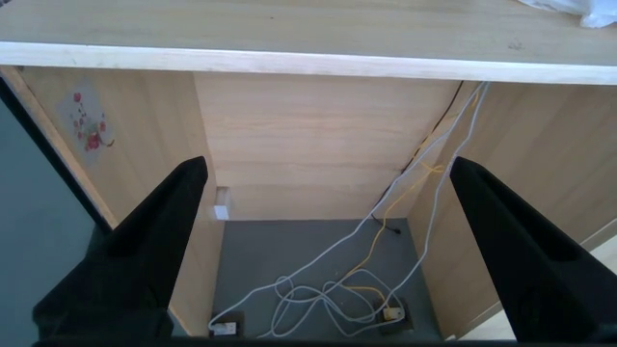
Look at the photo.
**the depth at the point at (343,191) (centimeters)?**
117.8 centimeters

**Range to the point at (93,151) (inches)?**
14.6 inches

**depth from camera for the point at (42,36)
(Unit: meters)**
0.233 meters

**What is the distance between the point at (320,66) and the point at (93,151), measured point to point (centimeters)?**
29.7 centimeters

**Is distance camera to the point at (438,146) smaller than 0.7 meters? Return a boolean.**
false

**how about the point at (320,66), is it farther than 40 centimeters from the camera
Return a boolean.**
false

